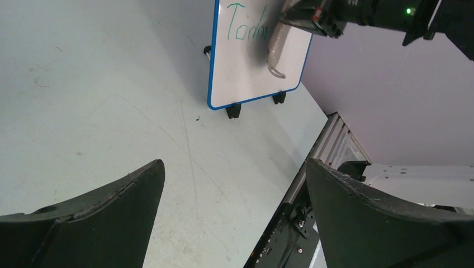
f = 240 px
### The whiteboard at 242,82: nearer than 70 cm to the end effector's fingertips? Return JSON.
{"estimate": true}

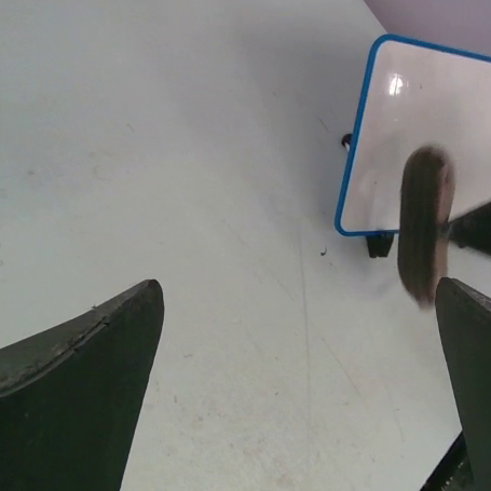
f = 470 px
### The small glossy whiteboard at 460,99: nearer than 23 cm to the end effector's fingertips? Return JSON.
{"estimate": false}

